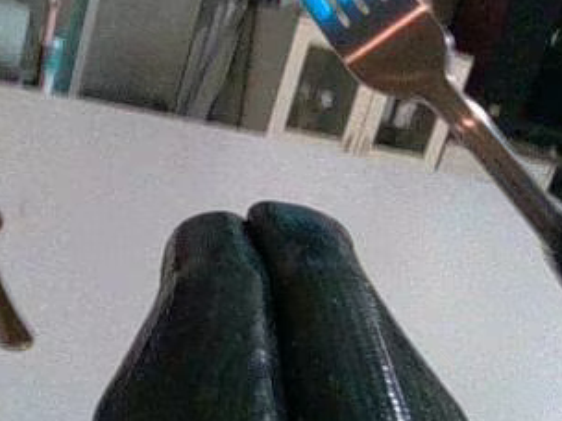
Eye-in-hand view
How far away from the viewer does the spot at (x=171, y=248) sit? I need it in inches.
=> The spot at (x=171, y=248) lies at roughly 3.7 in from the camera.
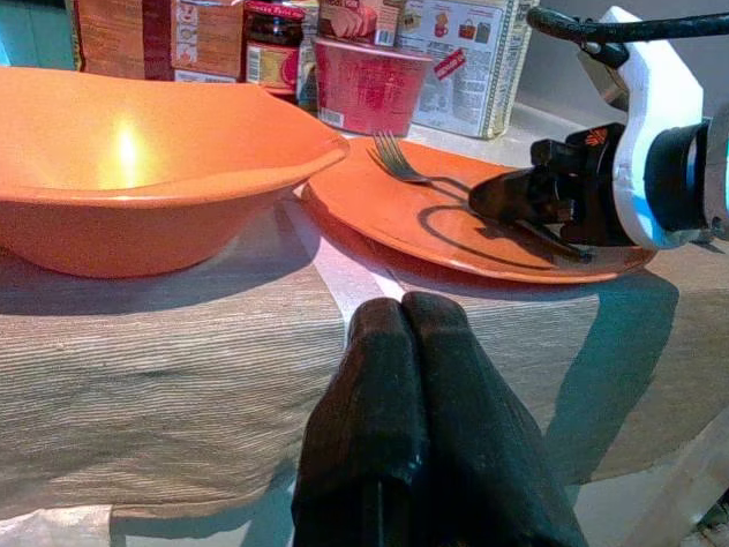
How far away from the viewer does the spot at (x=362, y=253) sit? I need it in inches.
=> The spot at (x=362, y=253) lies at roughly 8.8 in from the camera.
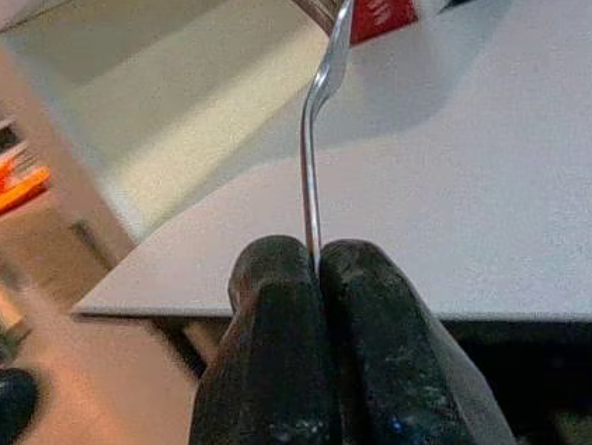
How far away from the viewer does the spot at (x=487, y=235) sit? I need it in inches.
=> The spot at (x=487, y=235) lies at roughly 13.1 in from the camera.
